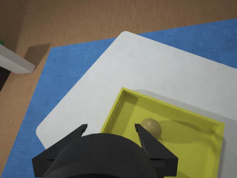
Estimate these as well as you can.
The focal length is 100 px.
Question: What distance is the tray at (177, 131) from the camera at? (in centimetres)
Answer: 19.1

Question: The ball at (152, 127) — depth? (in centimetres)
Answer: 16.8

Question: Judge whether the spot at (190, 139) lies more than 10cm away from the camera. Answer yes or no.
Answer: yes

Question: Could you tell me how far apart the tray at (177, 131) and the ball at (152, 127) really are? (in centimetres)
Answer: 6.2

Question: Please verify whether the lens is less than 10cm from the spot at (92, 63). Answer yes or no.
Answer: no

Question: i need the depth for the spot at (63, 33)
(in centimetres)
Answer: 161.8

